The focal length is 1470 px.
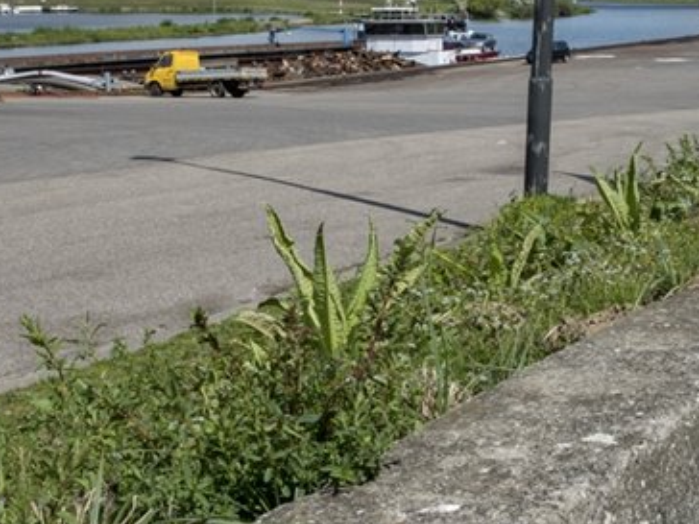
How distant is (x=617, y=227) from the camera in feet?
21.4

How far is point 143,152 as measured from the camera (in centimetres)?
1973

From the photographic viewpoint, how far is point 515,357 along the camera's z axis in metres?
3.84

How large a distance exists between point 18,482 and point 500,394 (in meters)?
1.36

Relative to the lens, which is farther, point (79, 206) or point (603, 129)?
point (603, 129)

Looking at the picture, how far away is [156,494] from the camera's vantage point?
9.37 feet

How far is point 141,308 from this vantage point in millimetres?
9908

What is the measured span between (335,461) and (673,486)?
630mm

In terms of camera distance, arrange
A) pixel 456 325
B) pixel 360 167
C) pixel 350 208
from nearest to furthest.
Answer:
pixel 456 325 → pixel 350 208 → pixel 360 167

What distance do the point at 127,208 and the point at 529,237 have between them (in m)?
9.21

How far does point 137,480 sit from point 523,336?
137 centimetres

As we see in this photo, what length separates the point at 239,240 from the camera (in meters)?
12.5

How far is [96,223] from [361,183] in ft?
12.7

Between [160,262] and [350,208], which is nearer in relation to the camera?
[160,262]

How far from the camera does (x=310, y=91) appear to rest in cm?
4368

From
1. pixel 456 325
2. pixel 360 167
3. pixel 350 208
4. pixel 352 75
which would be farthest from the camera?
pixel 352 75

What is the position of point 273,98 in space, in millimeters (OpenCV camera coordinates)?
(-1994, -4294, 38561)

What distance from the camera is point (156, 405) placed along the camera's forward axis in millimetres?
4085

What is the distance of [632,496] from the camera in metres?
2.61

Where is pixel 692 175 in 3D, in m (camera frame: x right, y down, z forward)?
(1.73, -0.44, 7.42)

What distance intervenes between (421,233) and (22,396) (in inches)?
131

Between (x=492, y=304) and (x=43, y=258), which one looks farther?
(x=43, y=258)

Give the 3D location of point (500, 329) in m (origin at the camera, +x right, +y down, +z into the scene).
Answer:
(0.45, 0.20, 4.39)
